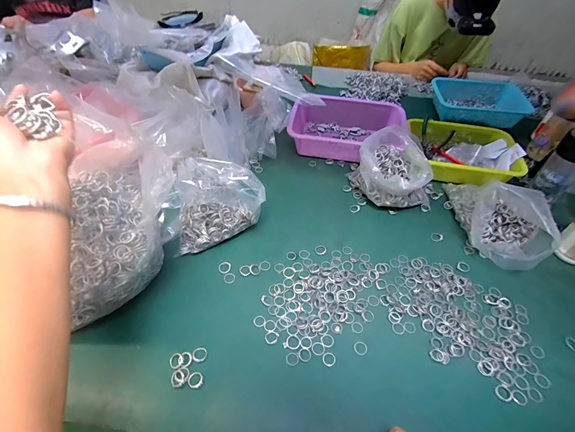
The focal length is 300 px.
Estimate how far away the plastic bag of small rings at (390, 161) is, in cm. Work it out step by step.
Endpoints: (347, 174), (433, 174)
True size ≈ 19.5 cm
Size in the image = 433 - 347 = 86 px
Distance from the camera = focal length · true size / size in the image = 300 · 19.5 / 86 = 68.0 cm
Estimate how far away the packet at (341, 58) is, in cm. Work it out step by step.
Endpoints: (312, 57), (369, 57)
True size ≈ 31.3 cm
Size in the image = 369 - 312 = 57 px
Distance from the camera = focal length · true size / size in the image = 300 · 31.3 / 57 = 164.7 cm
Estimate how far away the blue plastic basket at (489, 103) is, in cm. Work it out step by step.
Endpoints: (432, 101), (533, 107)
True size ≈ 33.2 cm
Size in the image = √((533 - 432)² + (107 - 101)²) = 101 px
Distance from the camera = focal length · true size / size in the image = 300 · 33.2 / 101 = 98.6 cm
